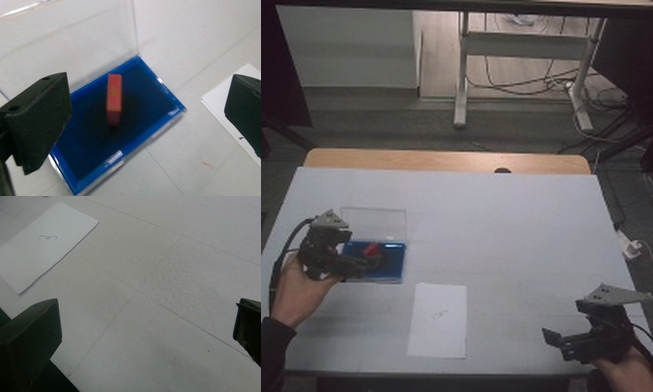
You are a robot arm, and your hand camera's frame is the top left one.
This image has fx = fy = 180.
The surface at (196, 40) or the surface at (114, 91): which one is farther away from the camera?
The surface at (196, 40).
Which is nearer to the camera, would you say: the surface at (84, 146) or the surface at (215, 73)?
The surface at (84, 146).
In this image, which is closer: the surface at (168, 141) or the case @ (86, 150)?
The case @ (86, 150).
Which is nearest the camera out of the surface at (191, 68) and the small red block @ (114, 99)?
The small red block @ (114, 99).
